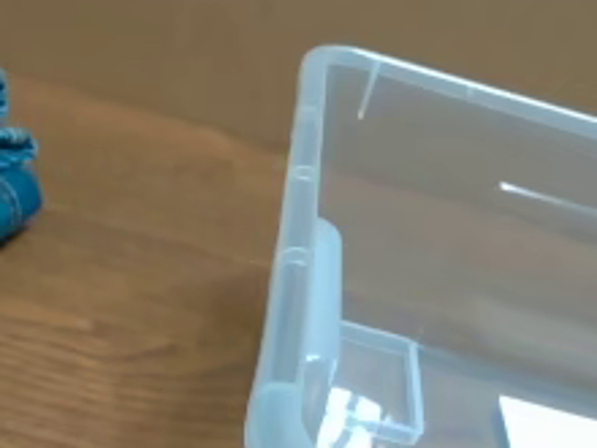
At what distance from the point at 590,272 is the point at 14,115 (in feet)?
1.186

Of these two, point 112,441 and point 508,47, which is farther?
point 508,47

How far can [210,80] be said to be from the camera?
0.621 m

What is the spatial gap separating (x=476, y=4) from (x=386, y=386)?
291mm

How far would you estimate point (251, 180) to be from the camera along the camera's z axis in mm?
570

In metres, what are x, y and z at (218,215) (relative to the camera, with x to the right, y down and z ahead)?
(-0.047, -0.004, 0.517)

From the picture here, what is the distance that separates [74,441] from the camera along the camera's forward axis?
32.7 cm

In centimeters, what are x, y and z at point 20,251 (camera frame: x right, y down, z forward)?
(-13.7, 1.4, 42.9)

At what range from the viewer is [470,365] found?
437mm

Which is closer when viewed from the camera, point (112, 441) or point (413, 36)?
point (112, 441)

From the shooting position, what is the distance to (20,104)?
57.8 cm

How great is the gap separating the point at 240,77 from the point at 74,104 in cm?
11.4

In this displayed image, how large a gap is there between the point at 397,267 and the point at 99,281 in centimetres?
14.4

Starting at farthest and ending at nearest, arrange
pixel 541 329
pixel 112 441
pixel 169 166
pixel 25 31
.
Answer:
pixel 25 31
pixel 169 166
pixel 541 329
pixel 112 441

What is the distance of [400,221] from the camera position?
41.4 centimetres

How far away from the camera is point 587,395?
1.454 feet

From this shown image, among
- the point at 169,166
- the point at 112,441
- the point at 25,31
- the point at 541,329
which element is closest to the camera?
the point at 112,441

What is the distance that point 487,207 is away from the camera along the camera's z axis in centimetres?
40.8

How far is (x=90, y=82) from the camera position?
0.630 m

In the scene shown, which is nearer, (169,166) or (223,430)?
(223,430)

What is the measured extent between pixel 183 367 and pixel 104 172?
181 millimetres

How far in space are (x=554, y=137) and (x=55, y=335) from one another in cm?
23.4

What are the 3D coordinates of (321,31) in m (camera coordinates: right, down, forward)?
(0.014, -0.127, 0.601)
